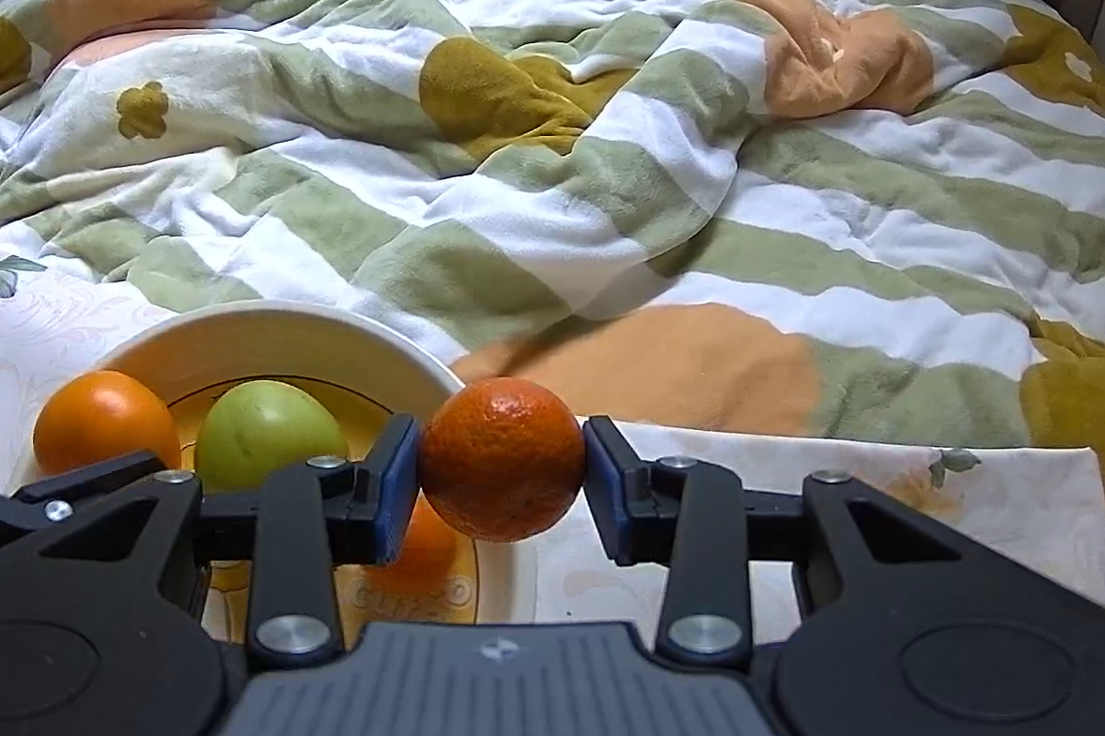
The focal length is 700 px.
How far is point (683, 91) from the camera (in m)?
0.551
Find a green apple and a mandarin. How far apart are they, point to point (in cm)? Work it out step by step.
Green apple: pixel (264, 427), depth: about 20.4 cm
Mandarin: pixel (499, 452), depth: about 12.2 cm
Difference across the image: about 7.4 cm
Depth difference = 20.4 - 12.2 = 8.2 cm
Total distance = sqrt(difference across the image^2 + depth difference^2) = sqrt(7.4^2 + 8.2^2) = 11.0 cm
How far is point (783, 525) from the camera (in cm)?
8.7
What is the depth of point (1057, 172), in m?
0.521
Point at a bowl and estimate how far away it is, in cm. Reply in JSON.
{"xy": [353, 363], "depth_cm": 24.9}
